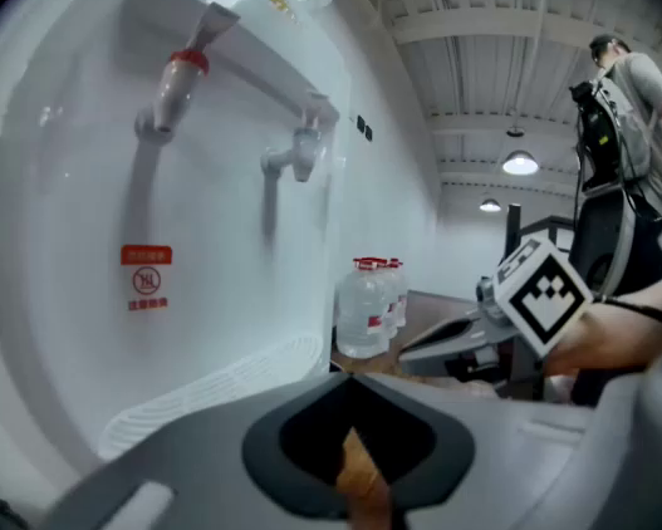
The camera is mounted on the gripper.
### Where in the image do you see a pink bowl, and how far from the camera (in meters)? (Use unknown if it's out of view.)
unknown

